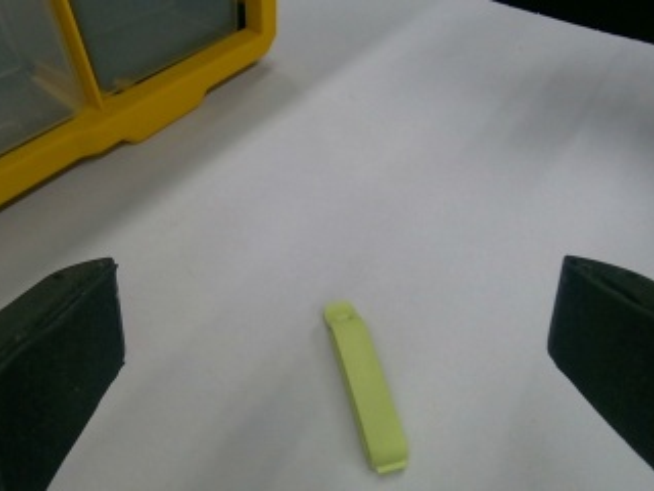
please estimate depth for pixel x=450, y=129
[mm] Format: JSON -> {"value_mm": 276}
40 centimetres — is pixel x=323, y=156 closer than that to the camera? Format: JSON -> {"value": true}
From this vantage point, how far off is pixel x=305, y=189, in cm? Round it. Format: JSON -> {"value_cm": 23}
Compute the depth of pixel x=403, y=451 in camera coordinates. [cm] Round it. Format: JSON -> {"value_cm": 15}
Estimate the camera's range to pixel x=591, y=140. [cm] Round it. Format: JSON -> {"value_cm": 28}
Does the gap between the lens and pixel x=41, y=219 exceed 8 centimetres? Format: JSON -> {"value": true}
